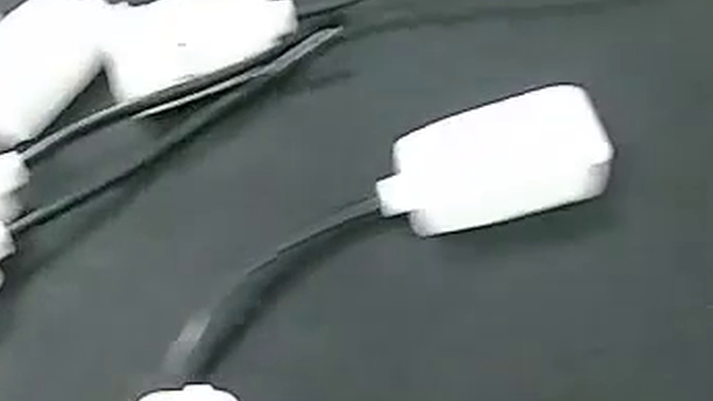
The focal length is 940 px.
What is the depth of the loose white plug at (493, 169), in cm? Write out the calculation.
True size ≈ 3.3 cm
Opposite edges: (477, 107), (507, 219)
Size in the image = √((507 − 477)² + (219 − 107)²) = 116 px
Depth = focal length × true size ÷ size in the image = 940 × 3.3 ÷ 116 = 26.7 cm
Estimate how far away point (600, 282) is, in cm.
26.0
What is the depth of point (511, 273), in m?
0.265
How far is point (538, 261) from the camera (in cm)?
26.6
